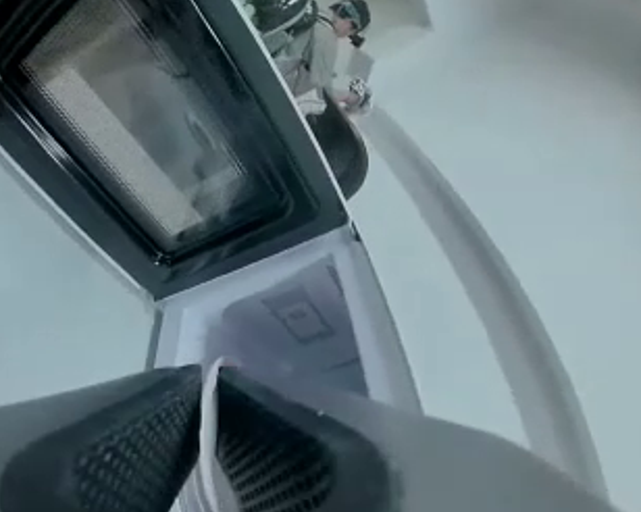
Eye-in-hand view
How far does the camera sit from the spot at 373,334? 0.25 meters
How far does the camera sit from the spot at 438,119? 1.77 meters
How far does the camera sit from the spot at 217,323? 0.37 meters
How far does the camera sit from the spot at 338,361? 0.51 meters
